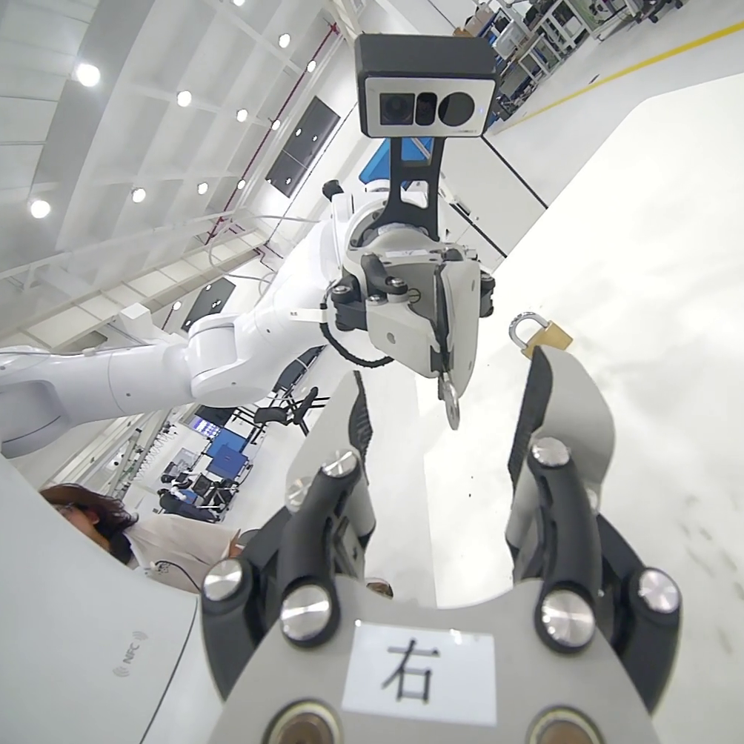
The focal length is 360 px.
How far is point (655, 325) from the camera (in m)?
0.283
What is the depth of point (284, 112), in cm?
542.3
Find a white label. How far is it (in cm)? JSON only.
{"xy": [404, 672], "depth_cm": 5.2}
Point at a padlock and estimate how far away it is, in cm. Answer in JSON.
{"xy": [552, 335], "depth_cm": 36.4}
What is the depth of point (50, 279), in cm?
406.3
